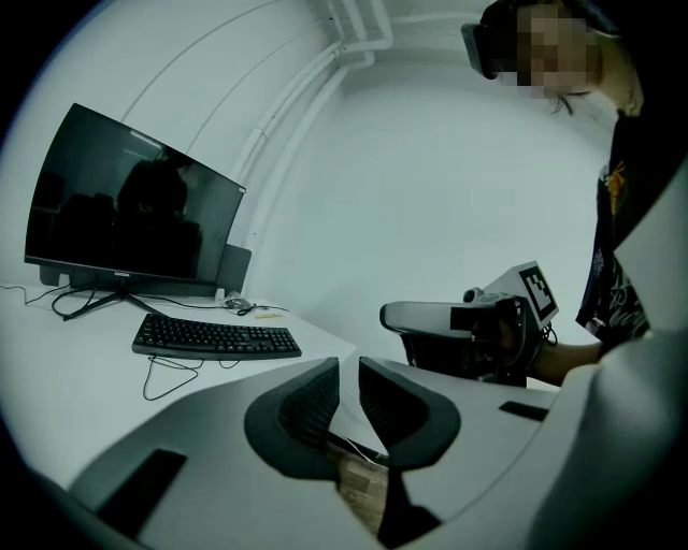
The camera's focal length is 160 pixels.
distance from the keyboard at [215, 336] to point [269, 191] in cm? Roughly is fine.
Approximately 73 centimeters
